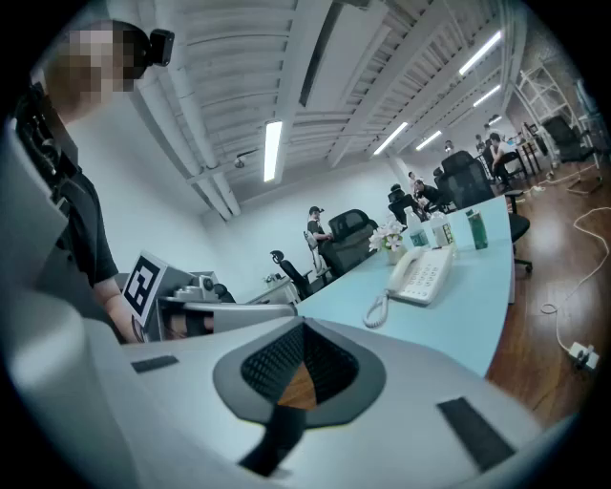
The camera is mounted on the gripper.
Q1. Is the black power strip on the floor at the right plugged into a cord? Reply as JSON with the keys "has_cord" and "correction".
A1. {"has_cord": true, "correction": "The power strip on the floor is white, not black."}

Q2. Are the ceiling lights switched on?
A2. Yes, the long ceiling lights are glowing.

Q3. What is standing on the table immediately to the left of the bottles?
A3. White flowers

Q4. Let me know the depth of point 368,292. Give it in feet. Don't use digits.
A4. two feet

